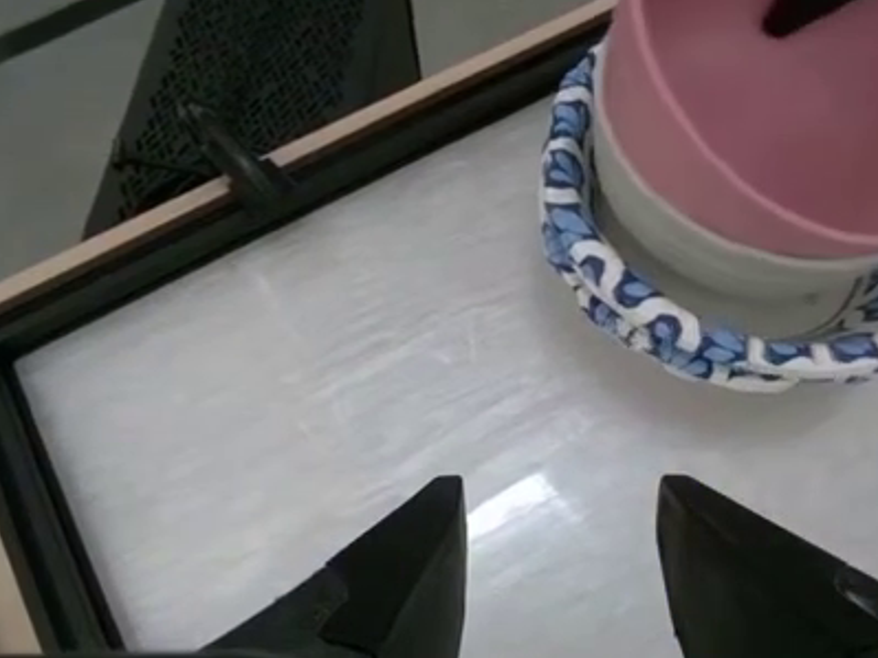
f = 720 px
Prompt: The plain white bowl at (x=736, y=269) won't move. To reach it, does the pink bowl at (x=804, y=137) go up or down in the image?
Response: down

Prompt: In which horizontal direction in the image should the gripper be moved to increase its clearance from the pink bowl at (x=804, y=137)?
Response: left

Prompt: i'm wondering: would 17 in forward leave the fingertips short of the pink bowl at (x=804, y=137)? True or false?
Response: false

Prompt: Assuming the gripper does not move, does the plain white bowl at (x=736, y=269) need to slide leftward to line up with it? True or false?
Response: true

